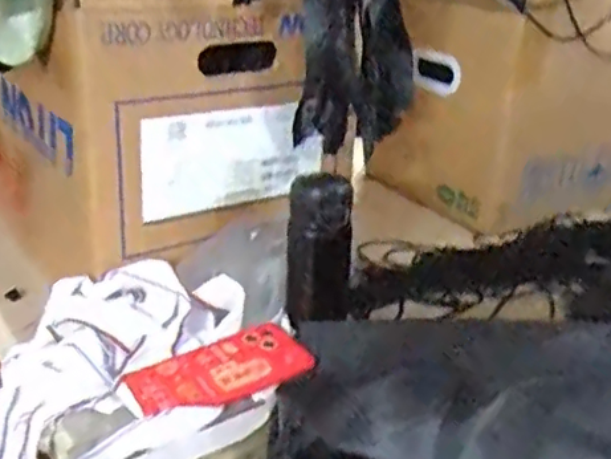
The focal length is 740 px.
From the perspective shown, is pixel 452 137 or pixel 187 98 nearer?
pixel 187 98

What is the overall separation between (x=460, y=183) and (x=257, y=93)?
370 mm

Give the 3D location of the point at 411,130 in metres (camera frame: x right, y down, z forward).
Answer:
(0.149, -0.139, 1.041)

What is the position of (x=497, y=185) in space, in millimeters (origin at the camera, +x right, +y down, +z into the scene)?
(241, -56, 925)

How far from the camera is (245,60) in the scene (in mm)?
696

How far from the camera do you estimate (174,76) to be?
0.66 meters

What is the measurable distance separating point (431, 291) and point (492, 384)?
20.6 centimetres

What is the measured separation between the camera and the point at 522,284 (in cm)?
85.6

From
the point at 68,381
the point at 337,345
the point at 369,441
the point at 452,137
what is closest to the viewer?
the point at 369,441

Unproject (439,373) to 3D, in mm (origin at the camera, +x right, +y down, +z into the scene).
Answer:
(120, 129, 663)

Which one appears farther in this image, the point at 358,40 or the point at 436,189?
the point at 436,189

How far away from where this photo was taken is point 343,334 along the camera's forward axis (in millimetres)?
721

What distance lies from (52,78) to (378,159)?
1.677 ft

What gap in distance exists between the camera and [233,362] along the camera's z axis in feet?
2.20

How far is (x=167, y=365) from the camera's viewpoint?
66.3cm

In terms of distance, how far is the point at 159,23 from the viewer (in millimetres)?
628

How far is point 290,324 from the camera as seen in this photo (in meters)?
0.73

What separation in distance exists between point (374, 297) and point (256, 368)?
19.2 centimetres

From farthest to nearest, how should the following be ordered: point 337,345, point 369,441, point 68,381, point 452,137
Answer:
1. point 452,137
2. point 337,345
3. point 68,381
4. point 369,441

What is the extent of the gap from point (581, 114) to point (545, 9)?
171 mm

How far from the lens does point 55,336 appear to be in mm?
632

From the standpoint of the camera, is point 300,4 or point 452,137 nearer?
point 300,4

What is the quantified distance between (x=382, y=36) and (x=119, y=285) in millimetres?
383
